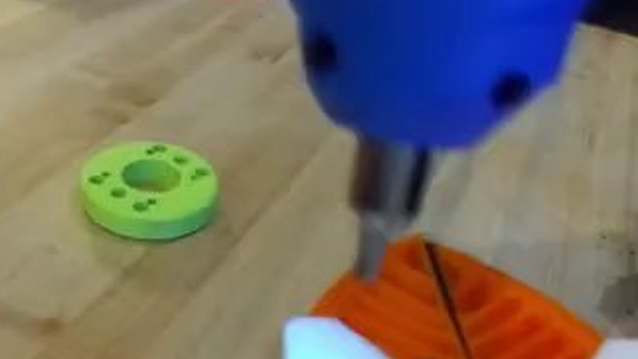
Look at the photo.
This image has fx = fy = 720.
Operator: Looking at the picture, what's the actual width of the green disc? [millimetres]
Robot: 85 millimeters.
